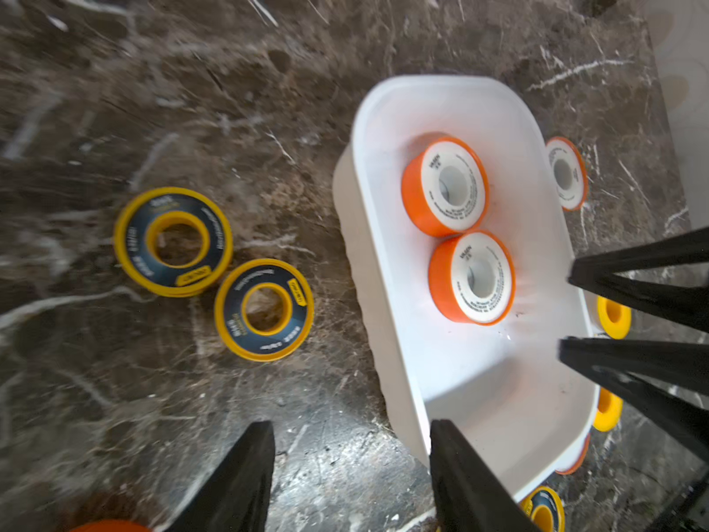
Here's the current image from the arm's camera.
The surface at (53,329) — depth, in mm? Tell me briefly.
Relative to the camera, the surface at (53,329) sits at a depth of 147 mm.

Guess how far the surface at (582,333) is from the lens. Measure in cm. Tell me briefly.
The distance between the lens and the surface at (582,333) is 21.1 cm.

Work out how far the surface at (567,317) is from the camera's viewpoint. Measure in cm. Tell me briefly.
Measured from the camera, the surface at (567,317) is 21.5 cm away.

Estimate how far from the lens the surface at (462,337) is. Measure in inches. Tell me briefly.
Relative to the camera, the surface at (462,337) sits at a depth of 9.9 in.

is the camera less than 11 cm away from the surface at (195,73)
no

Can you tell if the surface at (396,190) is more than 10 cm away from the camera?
yes

